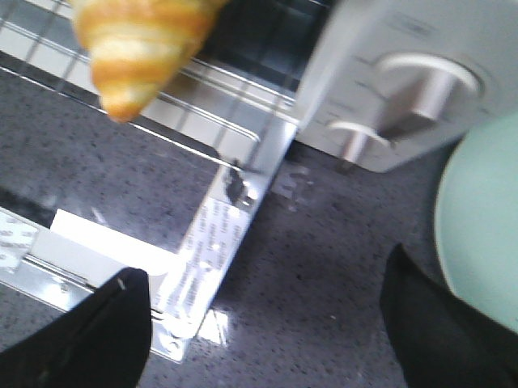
[request] State the lateral offset of the bread at pixel column 139, row 42 with respect to the gripper tips.
[reply] 0.059 metres left to line up with the bread at pixel column 139, row 42.
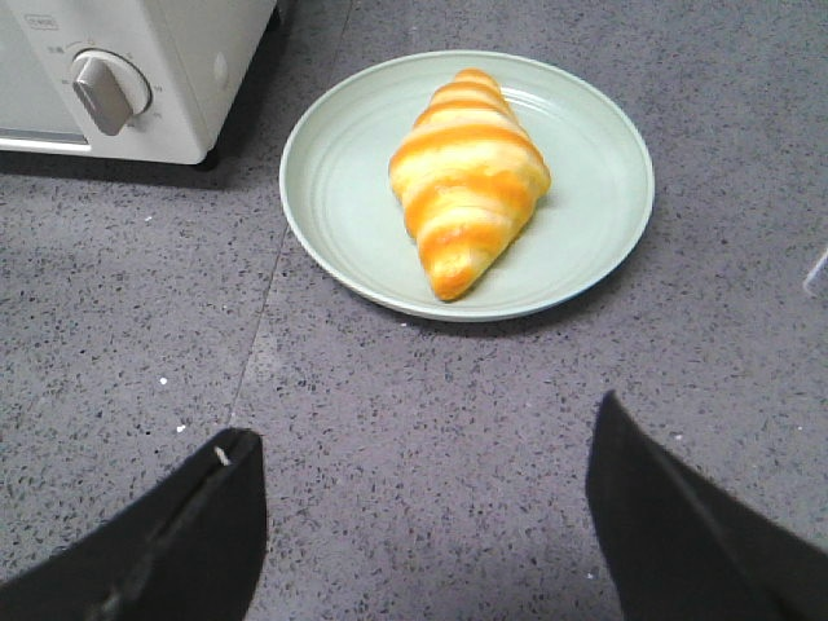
[request] State the lateral offset of the bread at pixel column 470, row 174 with respect to the gripper tips.
[reply] 0.025 metres right to line up with the bread at pixel column 470, row 174.
